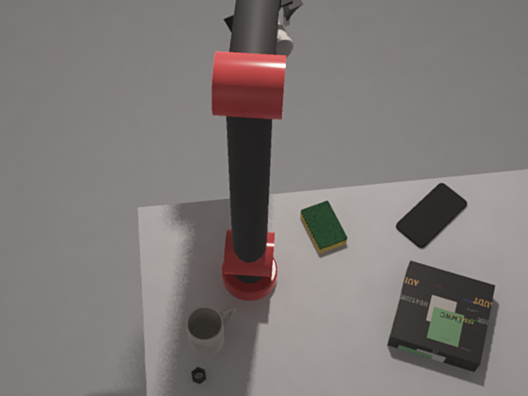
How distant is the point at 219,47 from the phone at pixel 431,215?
Straight line: 4.6 ft.
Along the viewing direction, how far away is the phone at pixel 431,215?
About 5.5 ft from the camera.
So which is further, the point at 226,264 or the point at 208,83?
That's the point at 208,83.
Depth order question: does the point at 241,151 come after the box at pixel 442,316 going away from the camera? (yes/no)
no
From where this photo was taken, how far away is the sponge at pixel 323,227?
That's 5.3 ft.
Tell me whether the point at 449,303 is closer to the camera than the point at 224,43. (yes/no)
yes
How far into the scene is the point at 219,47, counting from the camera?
I'd say 9.4 ft.
